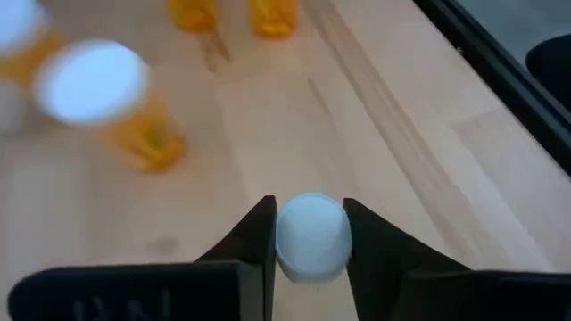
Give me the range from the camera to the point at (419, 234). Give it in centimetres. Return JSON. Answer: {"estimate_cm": 16.5}
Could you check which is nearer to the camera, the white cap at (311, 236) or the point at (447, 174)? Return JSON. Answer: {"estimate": "white cap at (311, 236)"}
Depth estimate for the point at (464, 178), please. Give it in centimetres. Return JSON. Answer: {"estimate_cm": 18.0}
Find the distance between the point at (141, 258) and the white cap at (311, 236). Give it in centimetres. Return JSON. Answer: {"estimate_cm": 11.9}
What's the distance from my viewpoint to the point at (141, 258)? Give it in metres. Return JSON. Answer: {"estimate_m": 0.163}
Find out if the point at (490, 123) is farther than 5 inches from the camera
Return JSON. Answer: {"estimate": true}
